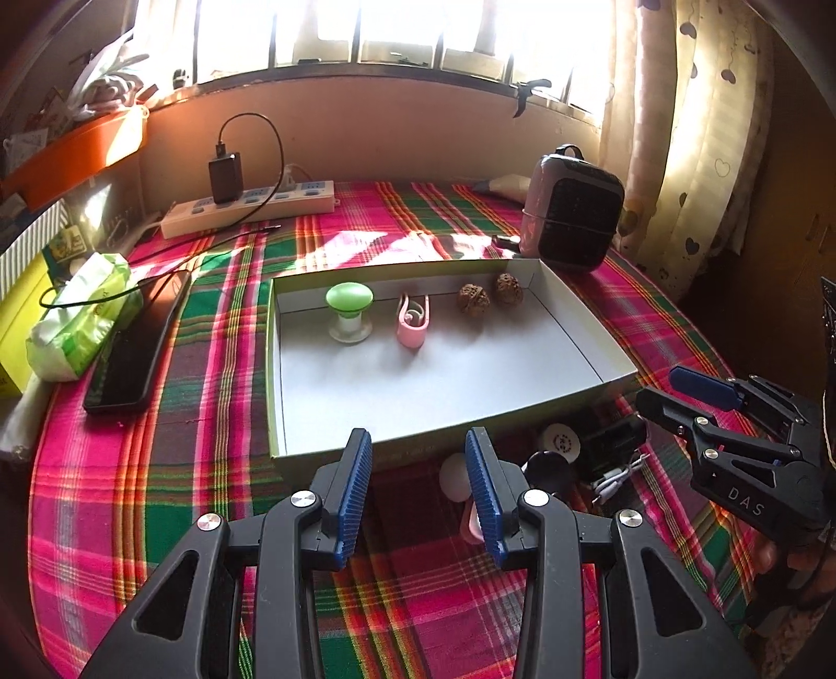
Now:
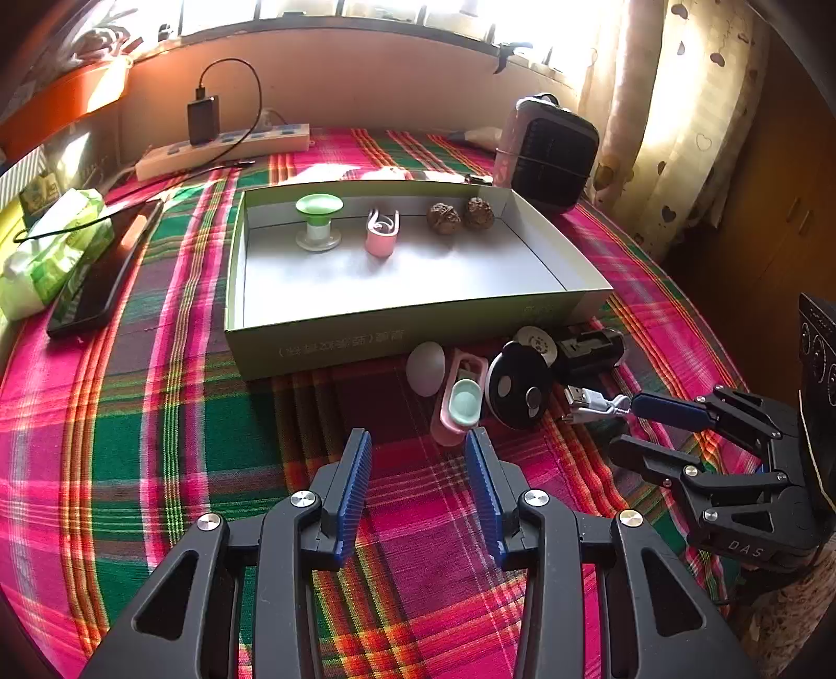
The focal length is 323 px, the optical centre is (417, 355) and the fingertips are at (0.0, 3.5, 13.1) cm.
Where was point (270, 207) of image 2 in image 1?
[300, 294]
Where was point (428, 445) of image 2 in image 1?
[458, 543]
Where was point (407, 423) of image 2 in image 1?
[439, 525]
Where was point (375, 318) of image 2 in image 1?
[410, 442]
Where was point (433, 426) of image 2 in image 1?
[463, 527]
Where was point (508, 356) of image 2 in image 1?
[533, 466]
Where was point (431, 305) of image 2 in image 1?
[461, 425]
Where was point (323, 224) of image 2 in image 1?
[354, 317]
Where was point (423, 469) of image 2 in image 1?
[452, 565]
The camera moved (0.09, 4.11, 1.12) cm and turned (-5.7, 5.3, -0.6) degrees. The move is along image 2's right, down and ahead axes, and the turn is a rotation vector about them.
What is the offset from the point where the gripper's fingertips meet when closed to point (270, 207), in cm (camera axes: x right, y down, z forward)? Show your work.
In image 1: (300, 294)
Lens distortion: too large to triangulate
Depth ≈ 20.8 cm
Right of the camera ≈ -11.2 cm
Down from the camera ≈ -11.2 cm
From the fingertips = (right, down, depth) − fingertips = (-11.2, -11.2, 20.8) − (0.0, 3.5, 13.1) = (-11.2, -14.7, 7.7) cm
Would closing now pinch that exact spot? no
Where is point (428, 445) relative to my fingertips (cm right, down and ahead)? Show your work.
In image 1: (458, 543)
Lens distortion: too large to triangulate
Depth ≈ 14.4 cm
Right of the camera = (x − centre x) × depth ÷ focal length = (428 − 417) × 14.4 ÷ 323 = 0.5 cm
Down from the camera = (y − centre y) × depth ÷ focal length = (445 − 355) × 14.4 ÷ 323 = 4.0 cm
From the fingertips = (right, down, depth) − fingertips = (0.5, 4.0, 14.4) − (0.0, 3.5, 13.1) = (0.5, 0.5, 1.3) cm
Would closing now pinch that exact spot? maybe
